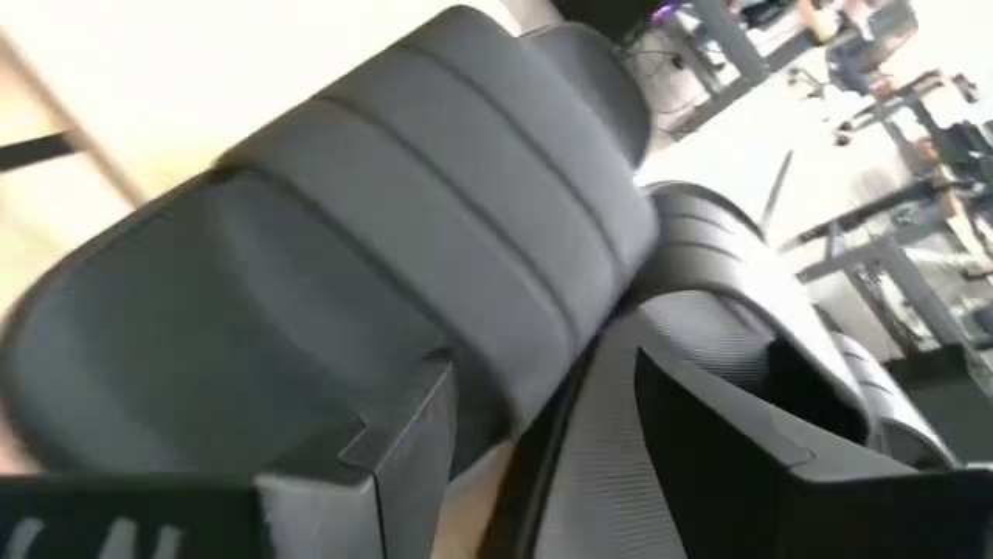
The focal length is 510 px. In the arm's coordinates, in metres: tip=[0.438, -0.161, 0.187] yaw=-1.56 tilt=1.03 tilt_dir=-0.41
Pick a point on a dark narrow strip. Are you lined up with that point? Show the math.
Dark narrow strip: pixel (28, 152)
Going straight down, the gripper lands at: (300, 488)
Offset right in the image ≈ -0.157 m
Offset up in the image ≈ 0.132 m
Image right, in the arm's axes = (cos(yaw), sin(yaw)) = (cos(-1.56), sin(-1.56)) = (0.011, -1.000)
Image up, in the arm's axes = (-sin(yaw), cos(yaw)) = (1.000, 0.011)
Move = offset right × image right + offset up × image up = -0.157 × (0.011, -1.000) + 0.132 × (1.000, 0.011) = (0.130, 0.158) m
Target = tip + move = (0.438, -0.161) + (0.130, 0.158) = (0.568, -0.003) m
Distance to move = √(0.130² + 0.158²) = 0.205 m
Lined up (within 0.02 m)? 0.205 ≥ 0.02, so no
